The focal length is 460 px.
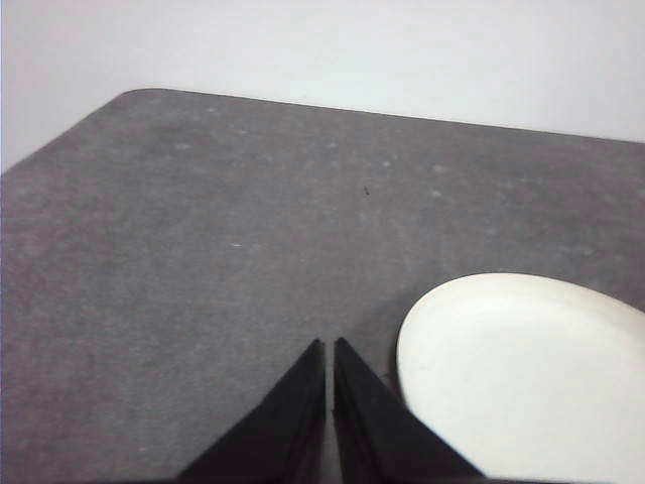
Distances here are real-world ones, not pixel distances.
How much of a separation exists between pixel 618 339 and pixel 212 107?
56.6 centimetres

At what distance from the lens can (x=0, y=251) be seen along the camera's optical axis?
0.339 m

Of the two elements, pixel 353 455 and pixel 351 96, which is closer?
pixel 353 455

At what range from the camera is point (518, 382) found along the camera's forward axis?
0.286 m

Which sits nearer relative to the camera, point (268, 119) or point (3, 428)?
point (3, 428)

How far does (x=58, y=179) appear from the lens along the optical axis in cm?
43.8

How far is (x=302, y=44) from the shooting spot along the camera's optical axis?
2.202 ft

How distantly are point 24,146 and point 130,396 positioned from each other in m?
0.665

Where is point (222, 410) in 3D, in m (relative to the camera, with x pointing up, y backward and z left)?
(-0.090, -0.245, 0.058)

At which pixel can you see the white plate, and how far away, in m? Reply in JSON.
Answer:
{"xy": [524, 378], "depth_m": 0.289}

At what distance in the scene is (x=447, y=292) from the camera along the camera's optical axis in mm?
314

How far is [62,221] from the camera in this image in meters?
0.379

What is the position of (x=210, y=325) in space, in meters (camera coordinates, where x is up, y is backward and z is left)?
(-0.054, -0.297, 0.078)

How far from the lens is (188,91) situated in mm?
706

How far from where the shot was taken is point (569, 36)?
664 millimetres

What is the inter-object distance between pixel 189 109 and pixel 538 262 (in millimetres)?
495

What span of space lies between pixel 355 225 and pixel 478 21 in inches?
16.55

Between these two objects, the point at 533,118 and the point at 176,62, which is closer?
the point at 176,62
